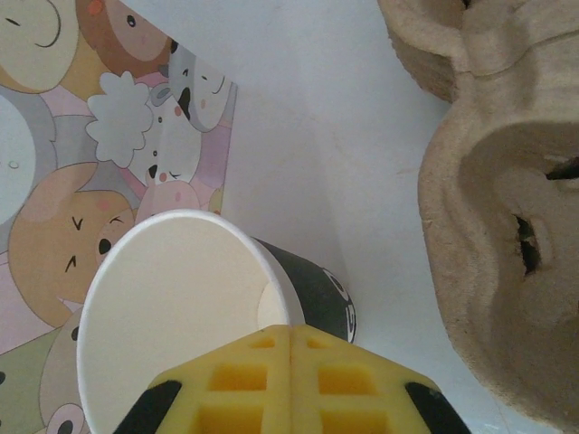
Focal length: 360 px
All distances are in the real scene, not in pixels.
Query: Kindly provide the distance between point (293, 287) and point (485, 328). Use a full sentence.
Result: The actual distance between point (293, 287) and point (485, 328) is close to 2.2 inches.
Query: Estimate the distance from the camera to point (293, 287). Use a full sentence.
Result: From the viewpoint of this photo, point (293, 287) is 4.2 inches away.
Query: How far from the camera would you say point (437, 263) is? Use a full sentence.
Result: The z-distance from the camera to point (437, 263) is 4.2 inches.
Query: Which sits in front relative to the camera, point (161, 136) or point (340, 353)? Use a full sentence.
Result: In the comparison between point (161, 136) and point (340, 353), the closer to the camera is point (340, 353).
